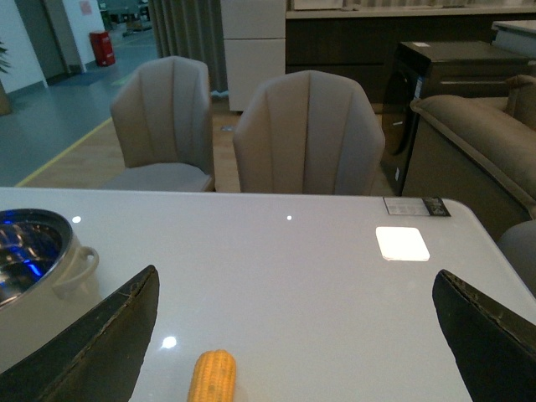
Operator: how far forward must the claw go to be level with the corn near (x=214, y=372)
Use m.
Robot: 0.159 m
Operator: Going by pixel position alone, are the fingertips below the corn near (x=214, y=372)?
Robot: no
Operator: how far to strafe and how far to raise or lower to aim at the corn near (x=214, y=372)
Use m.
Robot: left: 0.070 m, then down: 0.290 m
